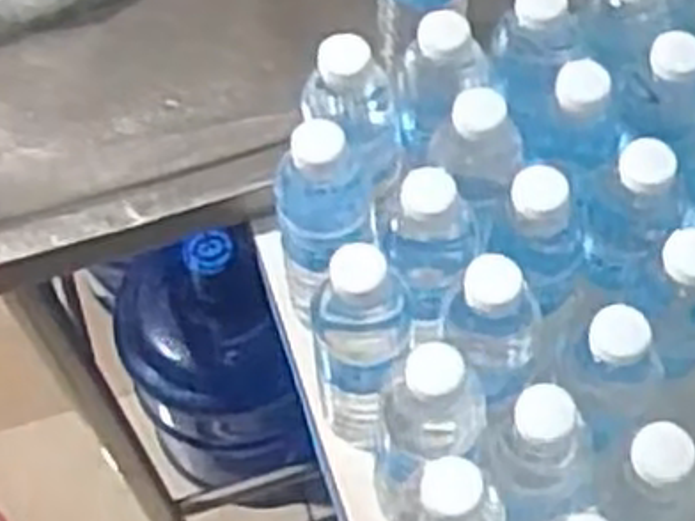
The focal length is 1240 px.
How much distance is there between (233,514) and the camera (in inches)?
66.51

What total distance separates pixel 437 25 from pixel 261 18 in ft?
0.820

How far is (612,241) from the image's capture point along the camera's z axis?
75.9 cm

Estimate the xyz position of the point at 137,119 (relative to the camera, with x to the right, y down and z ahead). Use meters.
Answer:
(-0.157, -0.106, 0.943)

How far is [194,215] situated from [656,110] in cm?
33.2

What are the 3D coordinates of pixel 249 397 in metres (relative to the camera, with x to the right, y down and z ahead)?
(-0.111, 0.157, 1.423)

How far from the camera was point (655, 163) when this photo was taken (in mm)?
699

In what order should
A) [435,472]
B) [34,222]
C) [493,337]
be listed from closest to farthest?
[435,472] → [493,337] → [34,222]

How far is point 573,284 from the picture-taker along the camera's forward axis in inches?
30.34

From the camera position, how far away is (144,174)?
91.1cm

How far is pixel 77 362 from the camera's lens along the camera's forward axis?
1.080 meters

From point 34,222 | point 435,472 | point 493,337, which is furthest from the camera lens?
point 34,222

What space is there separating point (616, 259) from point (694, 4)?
0.203 metres

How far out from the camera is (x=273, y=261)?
3.095 ft

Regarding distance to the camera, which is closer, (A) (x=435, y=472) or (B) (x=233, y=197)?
(A) (x=435, y=472)

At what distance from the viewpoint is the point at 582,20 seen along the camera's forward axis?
0.828m

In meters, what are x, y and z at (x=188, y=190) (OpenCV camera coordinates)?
(-0.113, -0.050, 0.895)

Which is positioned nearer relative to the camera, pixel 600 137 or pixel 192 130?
pixel 600 137

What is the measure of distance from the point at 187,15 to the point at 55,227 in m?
0.213

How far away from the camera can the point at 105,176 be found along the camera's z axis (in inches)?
36.06

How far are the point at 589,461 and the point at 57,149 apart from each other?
475 millimetres

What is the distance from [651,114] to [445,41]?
14.9 centimetres
